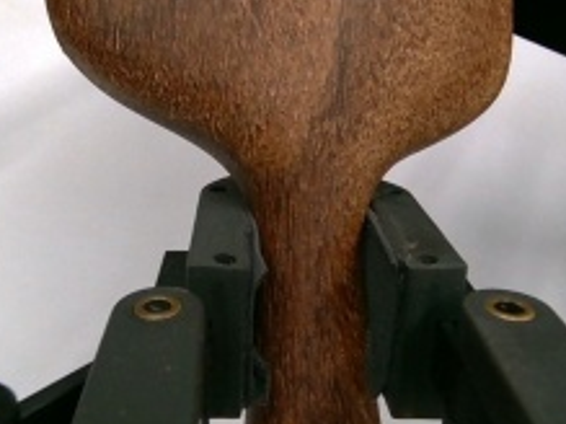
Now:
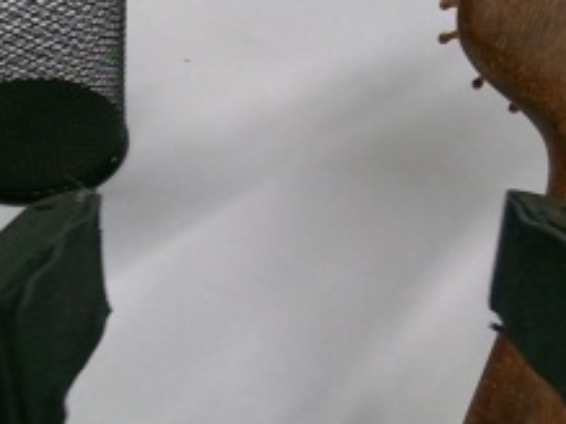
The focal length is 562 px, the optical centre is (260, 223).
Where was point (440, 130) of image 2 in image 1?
hidden
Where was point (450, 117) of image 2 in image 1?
hidden
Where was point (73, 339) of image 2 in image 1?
on the gripper
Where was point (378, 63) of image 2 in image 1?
hidden
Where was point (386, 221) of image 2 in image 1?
[156, 187]
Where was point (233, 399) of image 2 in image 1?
out of view
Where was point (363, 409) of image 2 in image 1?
hidden
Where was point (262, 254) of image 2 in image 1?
[3, 242]
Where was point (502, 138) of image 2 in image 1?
hidden
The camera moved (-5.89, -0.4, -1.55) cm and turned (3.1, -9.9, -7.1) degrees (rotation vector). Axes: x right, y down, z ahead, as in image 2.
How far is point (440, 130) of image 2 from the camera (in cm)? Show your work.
Match in image 1: hidden, so can't triangulate
Depth by eye ≈ 31.6 cm
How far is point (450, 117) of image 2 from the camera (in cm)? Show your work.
Match in image 1: hidden, so can't triangulate
Depth by eye ≈ 32.7 cm
